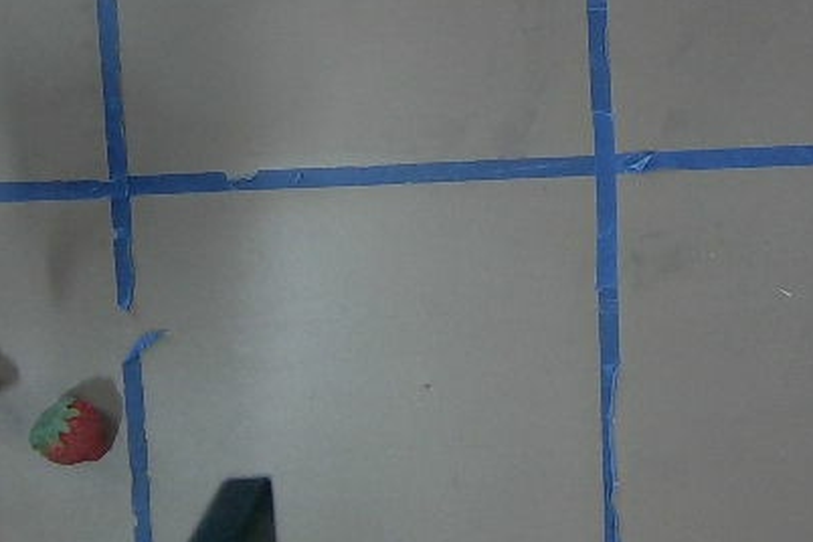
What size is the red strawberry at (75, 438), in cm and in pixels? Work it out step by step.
True size ≈ 3.5 cm
Opposite edges: (47, 410), (97, 460)
Size in pixels = √((97 − 47)² + (460 − 410)²) = 71 px
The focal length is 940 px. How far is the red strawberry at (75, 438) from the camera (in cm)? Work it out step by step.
Depth = focal length × true size ÷ size in pixels = 940 × 3.5 ÷ 71 = 46.3 cm
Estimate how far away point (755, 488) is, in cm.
47.6
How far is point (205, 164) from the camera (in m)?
0.47
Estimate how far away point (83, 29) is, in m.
0.47
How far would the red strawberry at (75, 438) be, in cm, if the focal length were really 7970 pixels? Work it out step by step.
Depth = focal length × true size ÷ size in pixels = 7970 × 3.5 ÷ 71 = 392.9 cm
